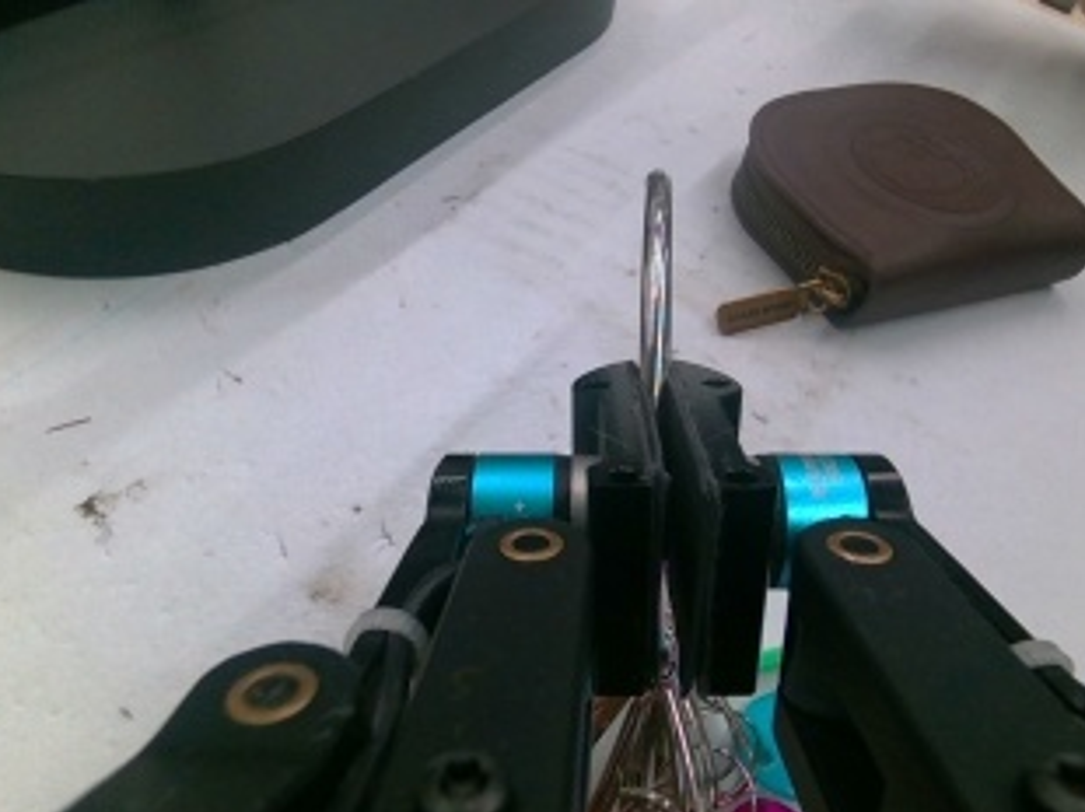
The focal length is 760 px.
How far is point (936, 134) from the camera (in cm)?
25.2
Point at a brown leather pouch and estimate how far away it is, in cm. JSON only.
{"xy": [904, 204], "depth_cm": 22.4}
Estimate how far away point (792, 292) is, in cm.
21.6
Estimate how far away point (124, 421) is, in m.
0.165
